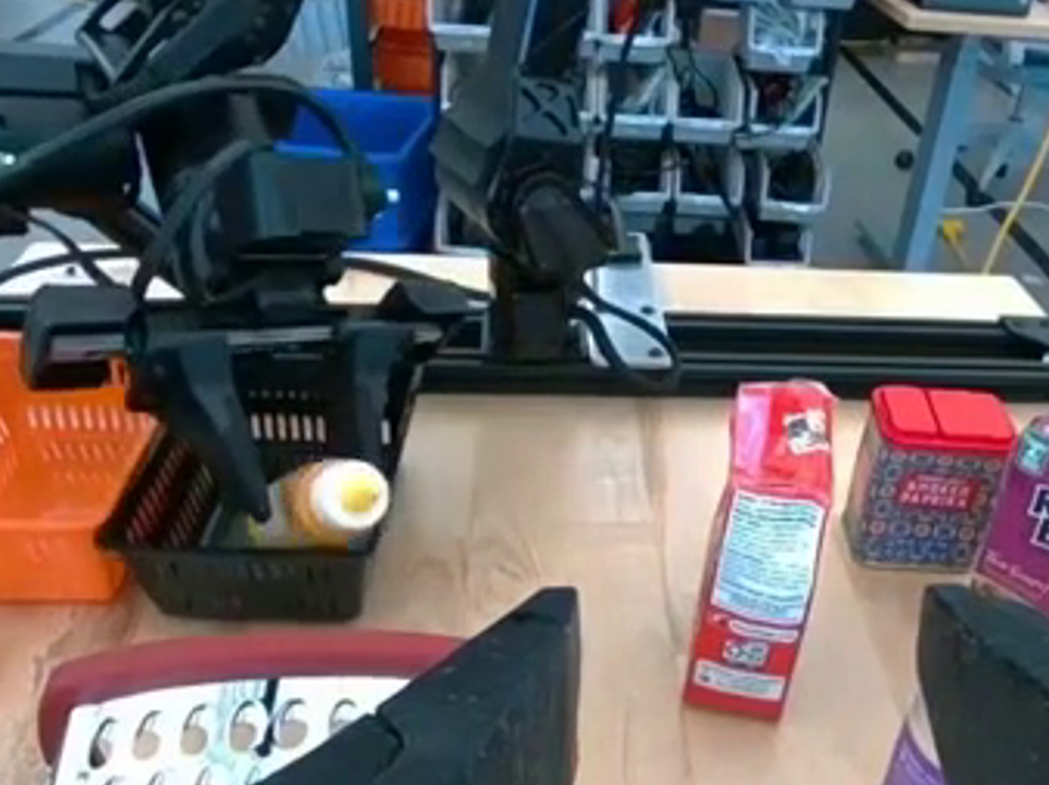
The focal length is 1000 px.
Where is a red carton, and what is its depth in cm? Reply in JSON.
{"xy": [765, 544], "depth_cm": 37.3}
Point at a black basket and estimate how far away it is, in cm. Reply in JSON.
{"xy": [215, 578], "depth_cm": 42.4}
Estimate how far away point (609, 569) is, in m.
0.504
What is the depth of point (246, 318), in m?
0.412
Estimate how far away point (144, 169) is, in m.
0.435
